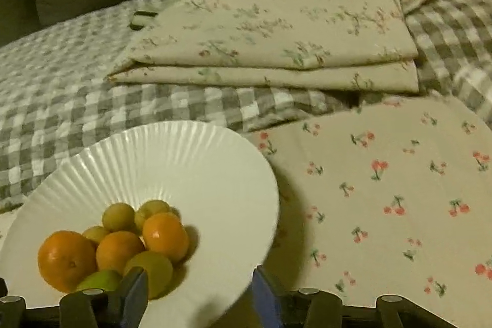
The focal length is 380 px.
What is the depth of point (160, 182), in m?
0.302
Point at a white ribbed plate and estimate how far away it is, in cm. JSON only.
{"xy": [201, 168], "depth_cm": 28.5}
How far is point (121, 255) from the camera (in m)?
0.238
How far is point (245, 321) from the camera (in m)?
0.213
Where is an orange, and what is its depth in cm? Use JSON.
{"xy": [66, 258], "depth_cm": 23.2}
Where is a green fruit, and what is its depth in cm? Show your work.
Position in the image: (159, 269)
Endpoints: (135, 256), (167, 287)
Span in pixels = √((167 - 135)² + (287 - 256)²) = 45 px
True span ≈ 2.8 cm
Distance = focal length × true span / span in pixels = 380 × 2.8 / 45 = 23.6 cm
